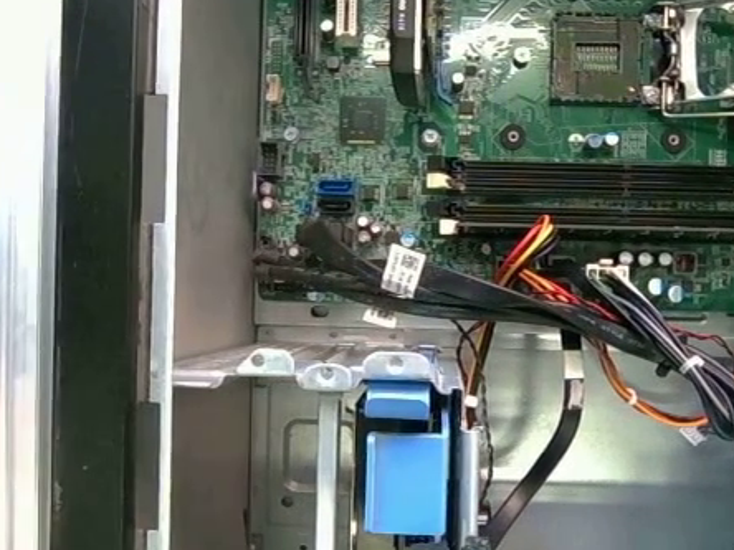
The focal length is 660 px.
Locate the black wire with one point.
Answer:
(543, 471)

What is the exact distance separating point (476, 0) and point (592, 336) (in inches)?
6.69

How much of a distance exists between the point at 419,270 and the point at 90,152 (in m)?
0.115

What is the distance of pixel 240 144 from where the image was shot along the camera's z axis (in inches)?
11.54

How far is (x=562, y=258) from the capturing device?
0.289 meters

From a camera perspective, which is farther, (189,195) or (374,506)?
(189,195)

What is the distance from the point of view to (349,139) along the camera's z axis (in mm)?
314

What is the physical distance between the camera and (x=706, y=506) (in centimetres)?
30.7

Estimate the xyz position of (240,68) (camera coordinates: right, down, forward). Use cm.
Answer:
(-5.5, -9.0, 29.3)

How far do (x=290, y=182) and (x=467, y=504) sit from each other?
0.188 metres

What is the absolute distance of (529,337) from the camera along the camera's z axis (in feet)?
1.039

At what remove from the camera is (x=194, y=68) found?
236 mm

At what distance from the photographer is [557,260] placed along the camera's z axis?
280 millimetres

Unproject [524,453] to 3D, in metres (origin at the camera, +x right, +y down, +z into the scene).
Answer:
(0.078, 0.088, 0.317)

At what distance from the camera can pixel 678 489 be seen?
30.9 cm

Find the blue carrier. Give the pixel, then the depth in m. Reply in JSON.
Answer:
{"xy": [402, 468], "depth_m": 0.168}

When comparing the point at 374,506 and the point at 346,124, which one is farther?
the point at 346,124

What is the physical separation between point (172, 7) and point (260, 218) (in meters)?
0.154

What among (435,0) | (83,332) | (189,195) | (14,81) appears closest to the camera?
(83,332)
